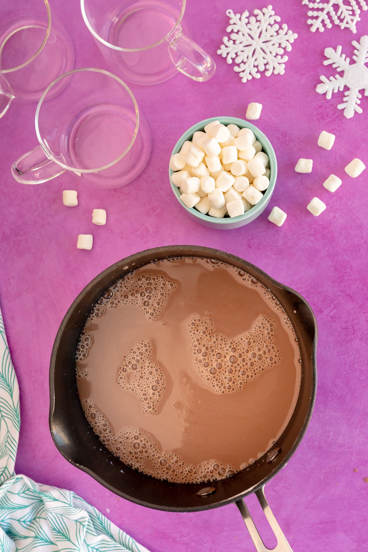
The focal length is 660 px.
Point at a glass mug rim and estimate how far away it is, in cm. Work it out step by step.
Position in the image: (46, 147)
Edges: (59, 164), (113, 74)
Size in the image = √((113 - 59)² + (164 - 74)²) = 105 px
True size ≈ 8.0 cm
Depth = focal length · true size / size in the image = 660 · 8.0 / 105 = 50.3 cm
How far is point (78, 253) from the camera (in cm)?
53.5
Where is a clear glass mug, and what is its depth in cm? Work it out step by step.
Position in the image: (86, 132)
Edges: (11, 172), (137, 106)
Size in the image = √((137 - 11)² + (172 - 106)²) = 142 px
True size ≈ 11.3 cm
Depth = focal length · true size / size in the image = 660 · 11.3 / 142 = 52.5 cm
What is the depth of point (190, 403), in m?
0.481
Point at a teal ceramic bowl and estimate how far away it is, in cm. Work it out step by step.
Position in the image: (255, 208)
Edges: (226, 229), (233, 117)
Size in the image = √((233 - 226)² + (229 - 117)²) = 112 px
True size ≈ 8.4 cm
Depth = focal length · true size / size in the image = 660 · 8.4 / 112 = 49.5 cm
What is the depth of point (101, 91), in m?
0.523
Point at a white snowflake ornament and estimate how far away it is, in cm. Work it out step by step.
Position in the image: (256, 44)
Edges: (227, 11), (283, 73)
Size in the image = √((283 - 227)² + (73 - 11)²) = 84 px
True size ≈ 6.7 cm
Depth = focal length · true size / size in the image = 660 · 6.7 / 84 = 52.6 cm
